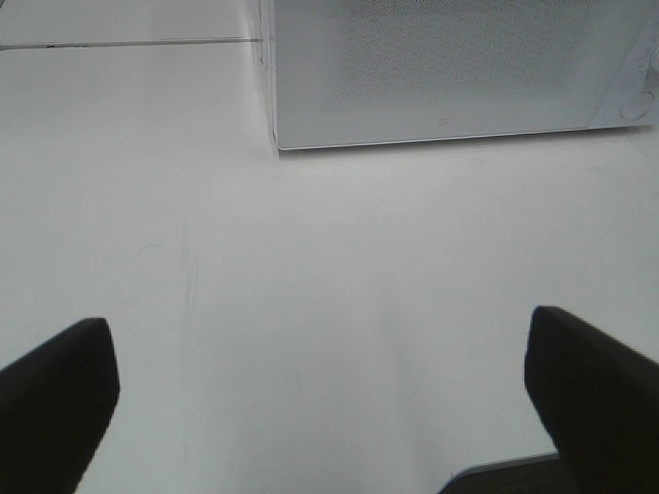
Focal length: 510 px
Where along the depth axis is the surface at x=423, y=348, counting from the camera? Round it. 39 cm
Where along the depth axis is the surface at x=101, y=410, counting from the camera? Round it. 11 cm
Where along the depth axis is the surface at x=523, y=452, counting from the camera? Round it. 34 cm
Where along the depth axis is the surface at x=483, y=207, counting from the camera? Round it. 50 cm
Where along the depth axis is the surface at x=90, y=99, counting from the camera? Round it. 59 cm
Where along the depth axis is the surface at x=544, y=266, counting from the camera? Round it. 45 cm
Checking: how far is the surface at x=523, y=452 from the surface at x=101, y=410? Round it. 32 cm
